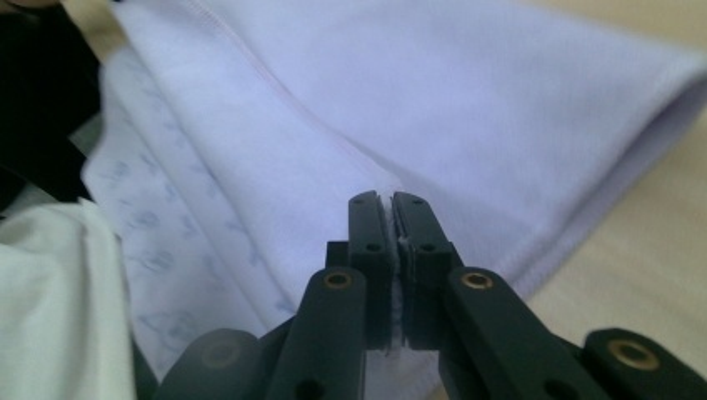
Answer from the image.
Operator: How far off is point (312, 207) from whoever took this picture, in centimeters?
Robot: 14.3 centimeters.
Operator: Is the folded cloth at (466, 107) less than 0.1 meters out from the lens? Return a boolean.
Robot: False
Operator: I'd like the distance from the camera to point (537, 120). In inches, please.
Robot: 6.3 inches.
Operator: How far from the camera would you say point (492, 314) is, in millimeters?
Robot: 62 millimeters.
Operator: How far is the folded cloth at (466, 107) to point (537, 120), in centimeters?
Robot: 3.3 centimeters.
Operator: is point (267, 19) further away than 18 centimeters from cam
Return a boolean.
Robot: True
